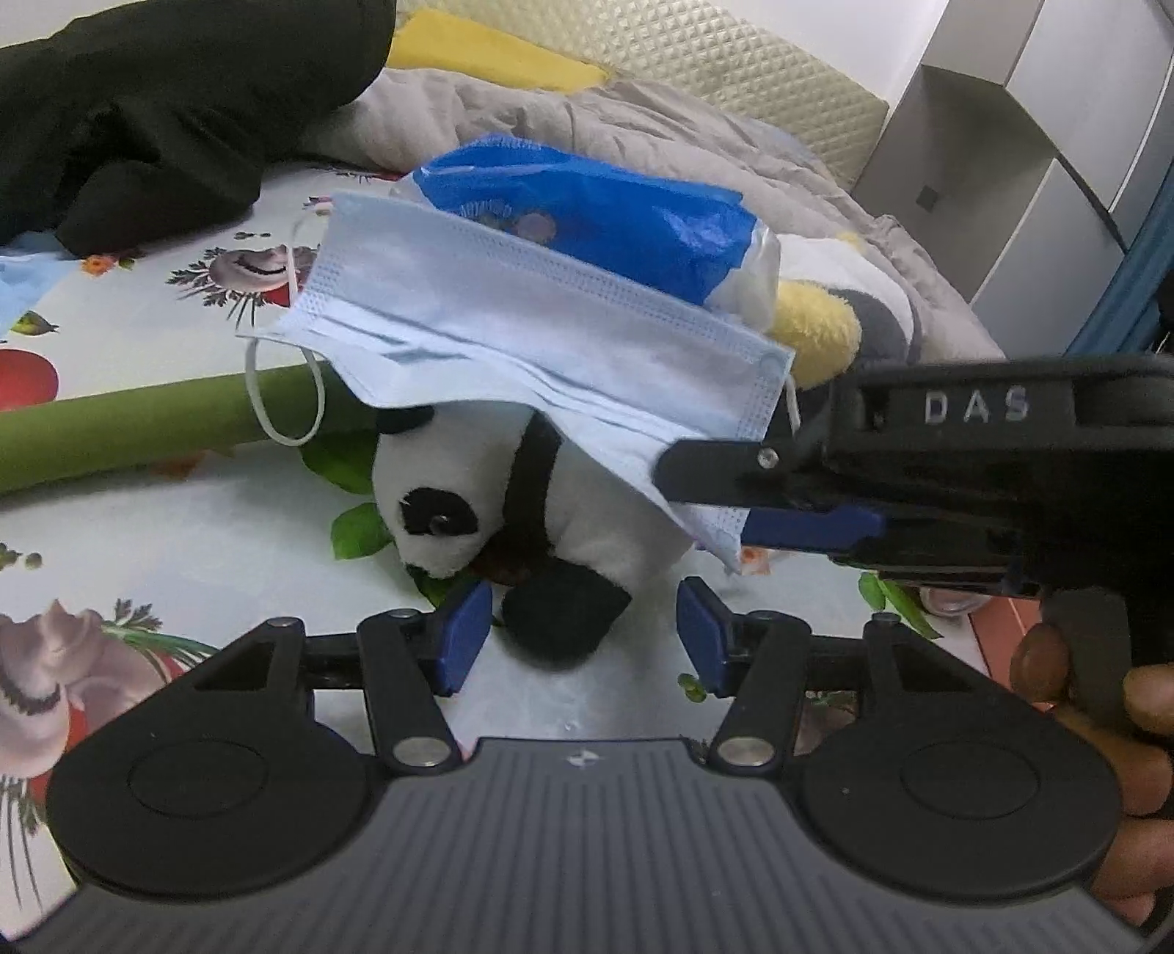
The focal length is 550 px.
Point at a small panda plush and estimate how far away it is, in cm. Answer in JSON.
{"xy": [478, 485], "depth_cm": 16.0}
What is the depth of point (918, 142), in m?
1.543
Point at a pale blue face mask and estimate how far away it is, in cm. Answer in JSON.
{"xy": [425, 306], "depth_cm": 17.9}
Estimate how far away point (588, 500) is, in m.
0.158
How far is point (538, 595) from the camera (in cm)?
16.7
